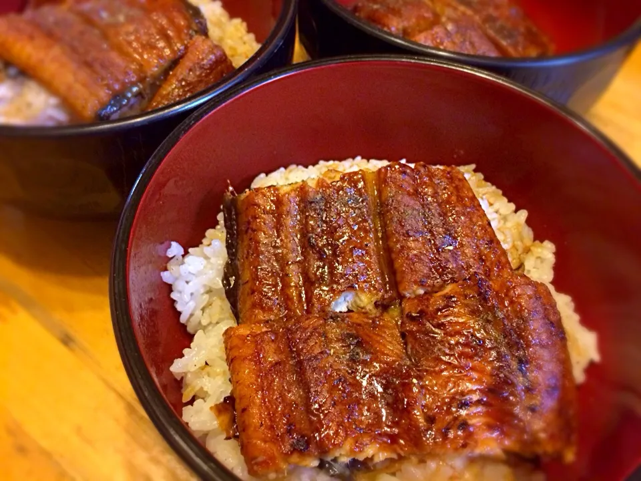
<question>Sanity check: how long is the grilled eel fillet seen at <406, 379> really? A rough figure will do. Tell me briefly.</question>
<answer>The estimated length of the grilled eel fillet seen at <406, 379> is 0.09 meters.</answer>
